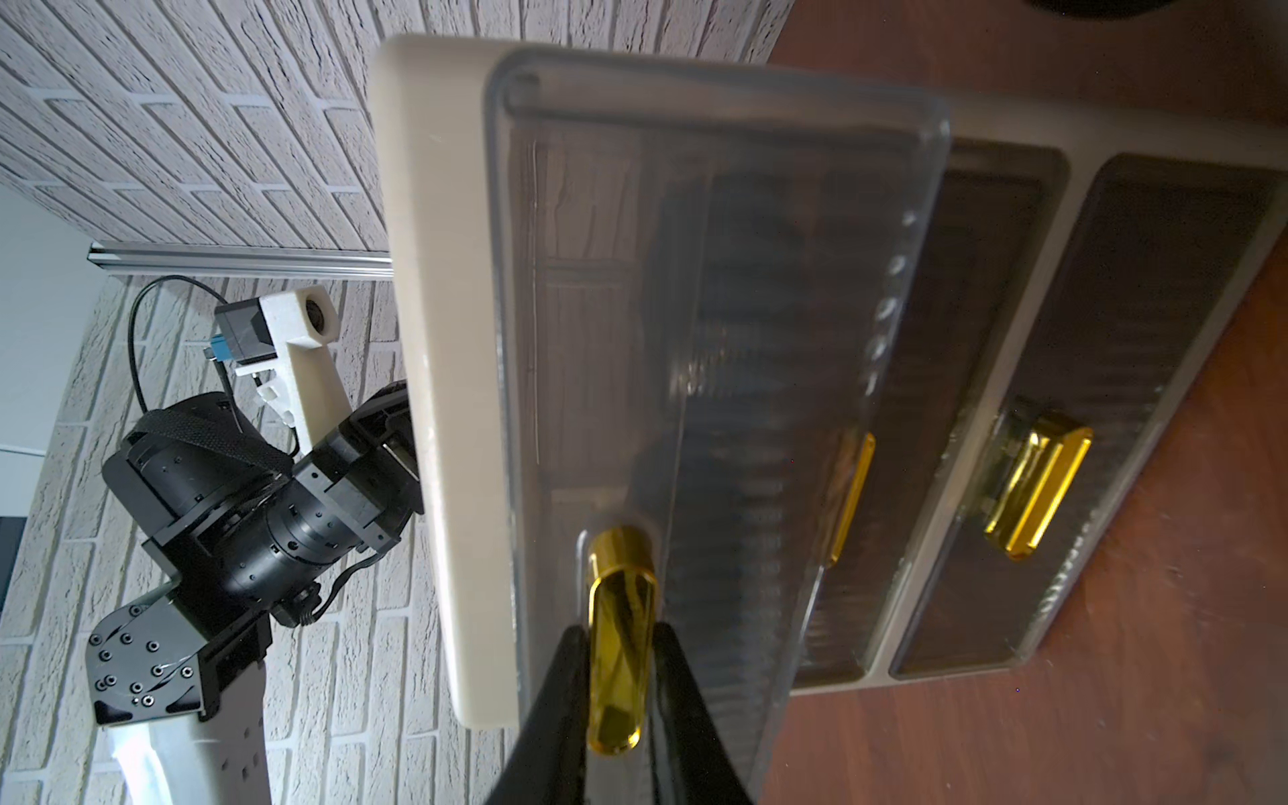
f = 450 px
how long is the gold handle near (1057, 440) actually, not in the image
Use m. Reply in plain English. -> Somewhere around 0.046m.
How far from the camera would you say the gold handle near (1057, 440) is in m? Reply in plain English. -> Estimated at 0.139m.
